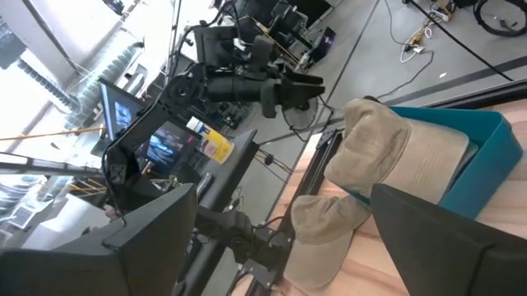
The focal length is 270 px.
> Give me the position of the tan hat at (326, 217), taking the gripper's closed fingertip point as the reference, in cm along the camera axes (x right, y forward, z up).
(11.2, 39.7, -11.1)
